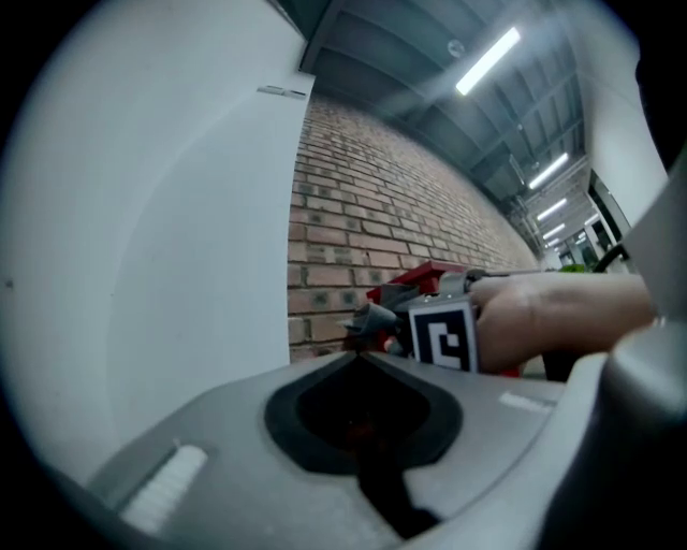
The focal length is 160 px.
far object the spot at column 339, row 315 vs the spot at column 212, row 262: The spot at column 339, row 315.
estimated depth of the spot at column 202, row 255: 15.2 cm.
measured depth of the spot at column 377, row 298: 36.9 cm.
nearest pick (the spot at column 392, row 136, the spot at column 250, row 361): The spot at column 250, row 361.
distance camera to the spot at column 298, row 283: 35.4 cm.
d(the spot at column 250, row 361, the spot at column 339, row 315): 23.2 cm.
